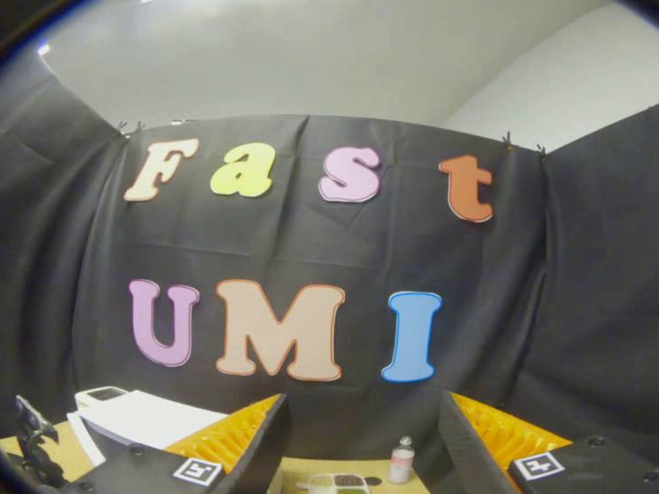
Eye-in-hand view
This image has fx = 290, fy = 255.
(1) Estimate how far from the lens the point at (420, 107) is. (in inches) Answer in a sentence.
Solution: Seen from the camera, the point at (420, 107) lies at a depth of 92.1 inches.
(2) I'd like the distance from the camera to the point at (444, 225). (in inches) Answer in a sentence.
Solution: From the lens, the point at (444, 225) is about 34.3 inches away.
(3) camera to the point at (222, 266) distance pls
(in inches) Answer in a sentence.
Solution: The camera sees the point at (222, 266) at a depth of 33.0 inches.
